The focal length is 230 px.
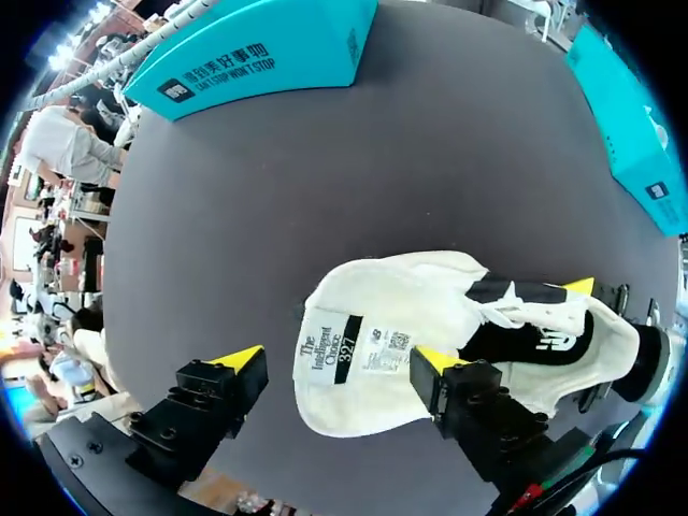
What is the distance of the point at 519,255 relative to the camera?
0.171 meters

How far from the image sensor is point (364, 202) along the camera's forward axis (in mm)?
204

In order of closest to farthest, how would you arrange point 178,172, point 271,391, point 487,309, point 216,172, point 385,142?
point 487,309 < point 385,142 < point 271,391 < point 216,172 < point 178,172

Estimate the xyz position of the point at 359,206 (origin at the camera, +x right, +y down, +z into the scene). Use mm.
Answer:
(16, -52, 205)

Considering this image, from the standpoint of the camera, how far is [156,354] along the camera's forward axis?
27.3 cm

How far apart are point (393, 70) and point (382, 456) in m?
0.463

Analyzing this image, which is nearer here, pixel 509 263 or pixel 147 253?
pixel 509 263

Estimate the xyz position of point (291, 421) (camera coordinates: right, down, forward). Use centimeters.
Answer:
(-5.9, 18.7, 21.6)

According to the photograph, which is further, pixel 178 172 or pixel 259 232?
pixel 178 172

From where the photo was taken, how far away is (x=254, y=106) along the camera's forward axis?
0.237m

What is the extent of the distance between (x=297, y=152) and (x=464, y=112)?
192 millimetres

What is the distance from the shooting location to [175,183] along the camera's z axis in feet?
0.872

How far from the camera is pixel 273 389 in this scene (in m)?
0.221

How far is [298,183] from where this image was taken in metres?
0.219

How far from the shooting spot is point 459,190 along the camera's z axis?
7.28 inches

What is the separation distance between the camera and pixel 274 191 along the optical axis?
0.736 feet

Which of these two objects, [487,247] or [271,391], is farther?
[271,391]

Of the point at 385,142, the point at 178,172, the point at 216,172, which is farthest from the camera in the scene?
the point at 178,172

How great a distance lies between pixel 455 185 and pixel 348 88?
16.6cm

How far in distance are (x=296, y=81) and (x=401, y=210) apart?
0.205 meters

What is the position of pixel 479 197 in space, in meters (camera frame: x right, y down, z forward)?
(0.131, -0.062, 0.180)

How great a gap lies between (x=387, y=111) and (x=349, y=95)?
0.051 meters

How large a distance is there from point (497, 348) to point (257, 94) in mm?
391
